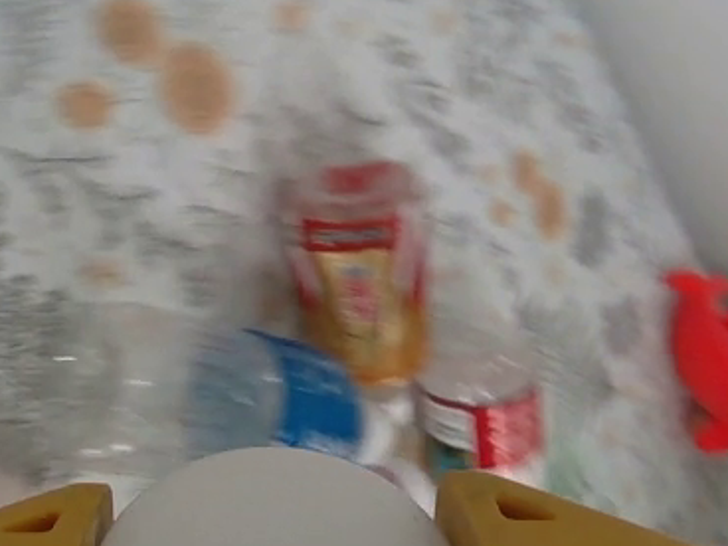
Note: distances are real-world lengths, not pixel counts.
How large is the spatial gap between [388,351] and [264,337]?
6.5 cm

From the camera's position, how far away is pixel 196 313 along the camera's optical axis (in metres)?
0.341

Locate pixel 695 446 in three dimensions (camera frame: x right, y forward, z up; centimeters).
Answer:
(29.3, 74.8, -15.4)

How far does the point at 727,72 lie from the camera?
62.0 cm

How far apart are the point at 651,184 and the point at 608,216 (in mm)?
75

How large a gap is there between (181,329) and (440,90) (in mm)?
216

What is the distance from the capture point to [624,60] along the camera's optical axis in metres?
0.651

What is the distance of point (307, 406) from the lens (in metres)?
0.310

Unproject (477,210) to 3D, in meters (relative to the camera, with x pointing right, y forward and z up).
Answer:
(0.068, 0.488, 0.039)

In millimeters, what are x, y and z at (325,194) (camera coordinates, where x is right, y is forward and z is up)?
(-17, 336, 34)

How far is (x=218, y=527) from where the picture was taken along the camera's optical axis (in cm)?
7.8

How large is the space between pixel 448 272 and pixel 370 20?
0.500 feet

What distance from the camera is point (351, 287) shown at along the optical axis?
0.340 meters

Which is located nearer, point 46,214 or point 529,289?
point 46,214

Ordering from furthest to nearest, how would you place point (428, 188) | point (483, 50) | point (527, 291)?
point (527, 291)
point (483, 50)
point (428, 188)

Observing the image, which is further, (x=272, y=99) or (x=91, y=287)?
(x=272, y=99)

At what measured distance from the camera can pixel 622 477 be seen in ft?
2.126

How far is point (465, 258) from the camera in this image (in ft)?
1.584

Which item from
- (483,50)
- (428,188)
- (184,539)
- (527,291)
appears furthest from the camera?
(527,291)

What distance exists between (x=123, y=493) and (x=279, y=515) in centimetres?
26.6

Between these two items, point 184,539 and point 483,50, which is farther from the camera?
point 483,50

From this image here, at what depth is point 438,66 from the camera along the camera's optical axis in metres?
0.453

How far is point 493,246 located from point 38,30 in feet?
1.023
